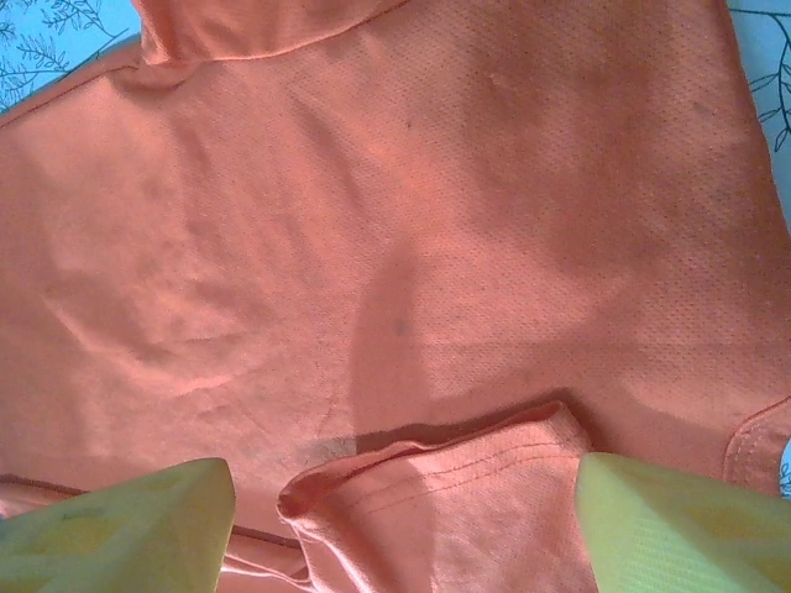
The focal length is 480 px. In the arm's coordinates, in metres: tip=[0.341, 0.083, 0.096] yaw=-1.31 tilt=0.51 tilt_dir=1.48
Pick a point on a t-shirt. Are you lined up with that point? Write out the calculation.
T-shirt: at (397, 256)
Where the gripper would land: (517, 338)
Offset right in the picture ≈ -0.045 m
Offset up in the picture ≈ 0.025 m
Picture right, in the arm's axes = (cos(yaw), sin(yaw)) = (cos(-1.31), sin(-1.31)) = (0.258, -0.966)
Picture up, in the arm's axes = (-sin(yaw), cos(yaw)) = (0.966, 0.258)
Move = offset right * picture right + offset up * picture up = -0.045 * (0.258, -0.966) + 0.025 * (0.966, 0.258) = (0.013, 0.050) m
Goal = tip + move = (0.341, 0.083) + (0.013, 0.050) = (0.354, 0.133) m
Distance to move = sqrt(0.013^2 + 0.050^2) = 0.052 m
Lined up (within 0.02 m)? 0.052 >= 0.02, so no
